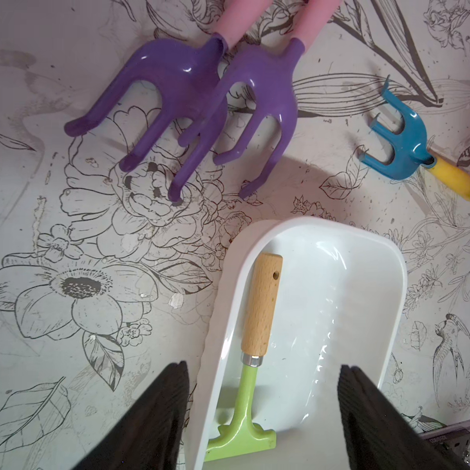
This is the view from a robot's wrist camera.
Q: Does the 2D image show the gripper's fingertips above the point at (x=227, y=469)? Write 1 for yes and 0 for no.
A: 1
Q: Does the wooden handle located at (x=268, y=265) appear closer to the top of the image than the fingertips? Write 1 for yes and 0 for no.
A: 1
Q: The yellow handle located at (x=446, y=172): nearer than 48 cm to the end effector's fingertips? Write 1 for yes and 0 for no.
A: 1
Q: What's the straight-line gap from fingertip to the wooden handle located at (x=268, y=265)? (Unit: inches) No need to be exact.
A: 5
